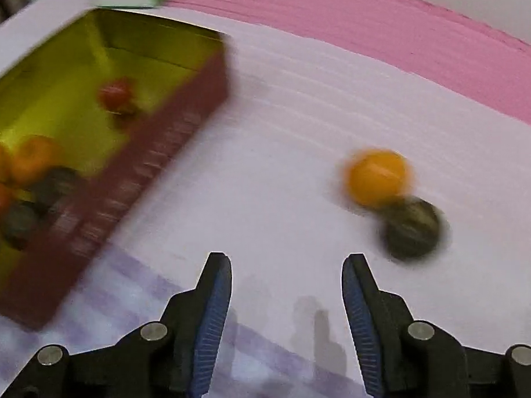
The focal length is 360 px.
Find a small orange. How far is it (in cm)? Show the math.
Position in the image: (376, 174)
Endpoints: (346, 179), (410, 179)
Size in the image = 410 - 346 = 64 px
True size ≈ 3.7 cm
Distance from the camera = focal length × true size / size in the image = 360 × 3.7 / 64 = 20.8 cm
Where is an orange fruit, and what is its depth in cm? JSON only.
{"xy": [38, 153], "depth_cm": 19.9}
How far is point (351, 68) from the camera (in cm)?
30.2
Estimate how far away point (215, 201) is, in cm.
21.9
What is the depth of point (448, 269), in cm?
19.2
